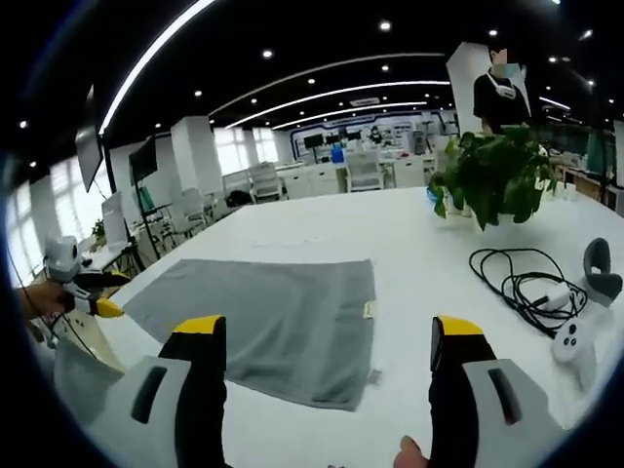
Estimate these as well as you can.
> How far into the scene is the spot at pixel (234, 383), counting from the camera? Report lengths in m. Return JSON.
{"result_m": 0.22}
> How far into the scene is the spot at pixel (411, 100), counting from the camera? Report lengths in m. Return JSON.
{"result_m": 5.30}
> How far into the scene is the spot at pixel (394, 57), counting from the camera? Report lengths in m. Return JSON.
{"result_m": 2.82}
